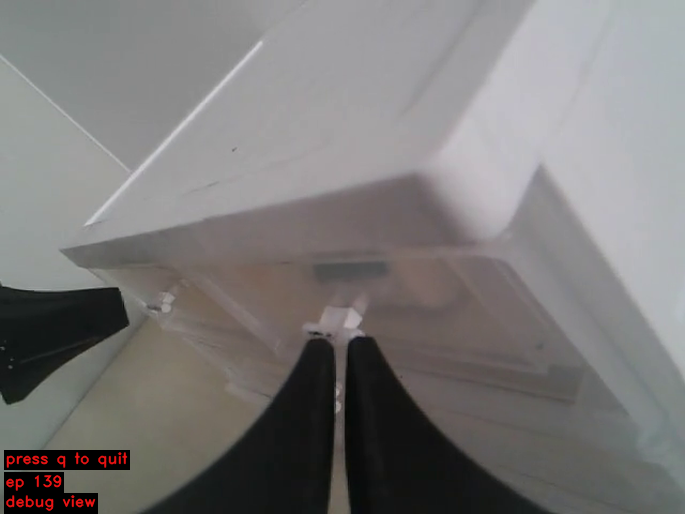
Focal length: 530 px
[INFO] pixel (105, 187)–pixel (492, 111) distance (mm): 926
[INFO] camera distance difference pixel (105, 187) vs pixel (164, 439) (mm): 317
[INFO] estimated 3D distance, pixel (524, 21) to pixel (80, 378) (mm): 936
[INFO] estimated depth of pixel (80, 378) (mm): 869
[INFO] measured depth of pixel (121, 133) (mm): 810
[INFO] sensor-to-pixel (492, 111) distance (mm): 92
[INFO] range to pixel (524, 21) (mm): 102
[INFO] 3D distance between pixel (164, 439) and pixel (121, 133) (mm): 461
